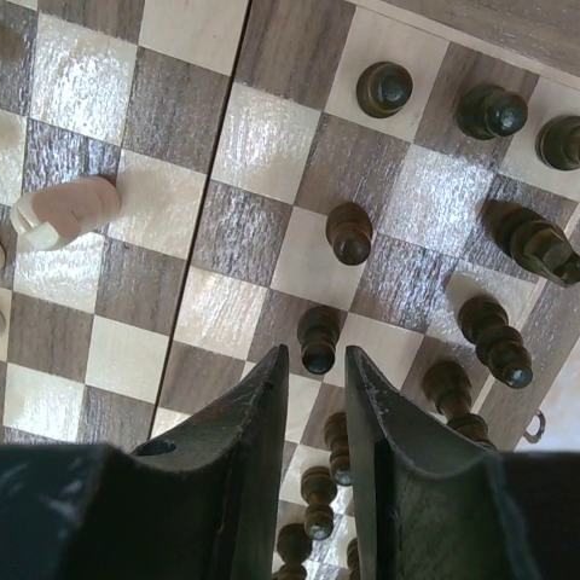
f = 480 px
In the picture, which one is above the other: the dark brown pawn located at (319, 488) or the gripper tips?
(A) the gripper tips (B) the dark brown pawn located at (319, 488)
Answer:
A
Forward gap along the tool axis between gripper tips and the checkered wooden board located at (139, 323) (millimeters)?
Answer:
22 mm
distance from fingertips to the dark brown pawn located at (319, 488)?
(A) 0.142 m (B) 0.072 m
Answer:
B
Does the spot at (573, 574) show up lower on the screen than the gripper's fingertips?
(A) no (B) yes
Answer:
B
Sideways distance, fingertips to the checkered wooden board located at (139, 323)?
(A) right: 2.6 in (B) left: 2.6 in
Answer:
B
